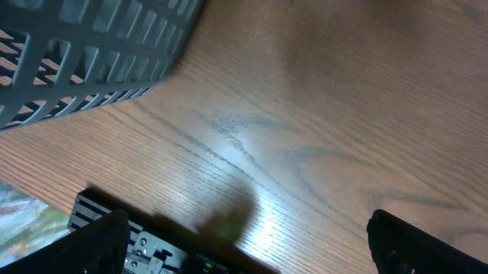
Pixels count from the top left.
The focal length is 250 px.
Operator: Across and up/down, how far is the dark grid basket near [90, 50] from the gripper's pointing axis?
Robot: left by 9.6 cm; up by 5.4 cm
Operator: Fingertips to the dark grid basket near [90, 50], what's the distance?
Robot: 14.2 cm
